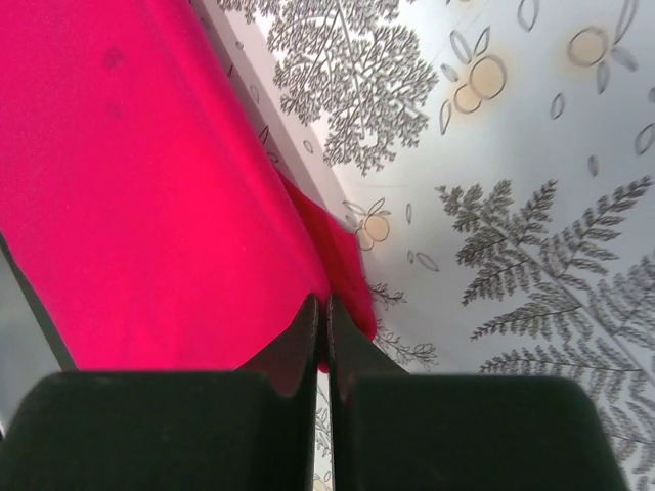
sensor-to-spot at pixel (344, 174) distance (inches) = 5.9
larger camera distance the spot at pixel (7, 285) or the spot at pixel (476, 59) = spot at pixel (7, 285)
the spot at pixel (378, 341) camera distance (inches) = 6.4
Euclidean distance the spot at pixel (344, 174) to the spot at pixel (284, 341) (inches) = 2.9
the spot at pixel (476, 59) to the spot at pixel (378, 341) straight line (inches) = 4.2
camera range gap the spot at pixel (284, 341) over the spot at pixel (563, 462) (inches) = 2.7
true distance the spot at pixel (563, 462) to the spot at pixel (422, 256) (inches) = 4.5
